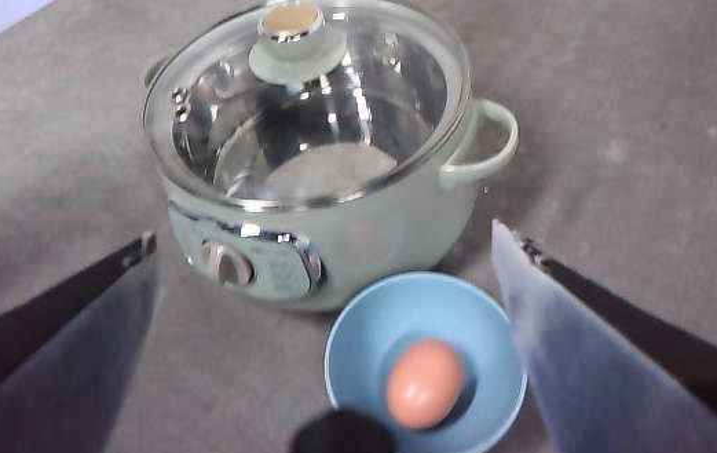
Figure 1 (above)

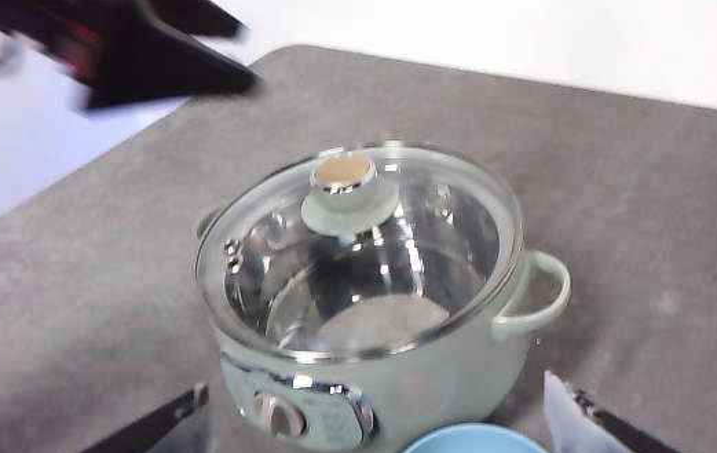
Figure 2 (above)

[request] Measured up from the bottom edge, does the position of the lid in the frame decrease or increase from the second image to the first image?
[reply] increase
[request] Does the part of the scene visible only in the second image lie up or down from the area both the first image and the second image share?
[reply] up
